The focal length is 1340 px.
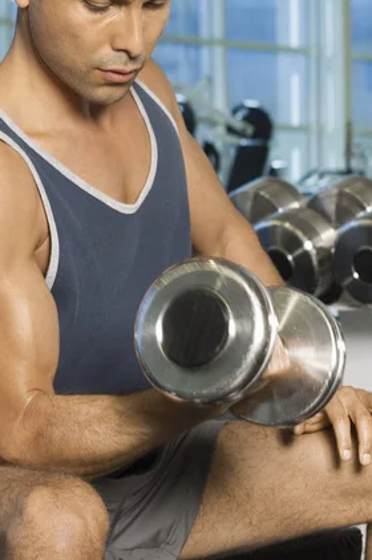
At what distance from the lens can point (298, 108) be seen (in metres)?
4.11

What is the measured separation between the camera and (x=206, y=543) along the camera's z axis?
5.60ft

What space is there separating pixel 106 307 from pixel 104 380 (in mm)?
102

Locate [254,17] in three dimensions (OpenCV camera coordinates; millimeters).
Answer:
(218, -837, 4266)

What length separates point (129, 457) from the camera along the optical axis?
1504 mm

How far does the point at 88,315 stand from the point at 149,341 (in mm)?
398

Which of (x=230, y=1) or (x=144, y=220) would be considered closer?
(x=144, y=220)

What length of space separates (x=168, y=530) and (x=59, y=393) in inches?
8.7

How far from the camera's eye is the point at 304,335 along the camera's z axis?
1.44 m

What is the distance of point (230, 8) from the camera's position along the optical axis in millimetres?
4296

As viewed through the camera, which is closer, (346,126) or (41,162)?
(41,162)

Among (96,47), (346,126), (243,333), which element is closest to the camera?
(243,333)

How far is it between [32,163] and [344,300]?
4.10ft

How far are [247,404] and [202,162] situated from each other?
0.67m

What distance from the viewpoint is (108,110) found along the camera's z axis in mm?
1871

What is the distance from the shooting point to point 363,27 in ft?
12.7

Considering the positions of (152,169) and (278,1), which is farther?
(278,1)

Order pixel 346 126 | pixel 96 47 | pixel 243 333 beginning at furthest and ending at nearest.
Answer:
1. pixel 346 126
2. pixel 96 47
3. pixel 243 333

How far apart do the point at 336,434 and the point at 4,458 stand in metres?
0.40

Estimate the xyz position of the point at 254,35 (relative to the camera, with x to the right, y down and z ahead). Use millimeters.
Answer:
(221, -793, 4326)

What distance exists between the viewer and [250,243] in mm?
2009

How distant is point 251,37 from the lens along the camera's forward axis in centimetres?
433

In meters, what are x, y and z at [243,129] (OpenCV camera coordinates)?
(0.18, -0.47, 4.20)
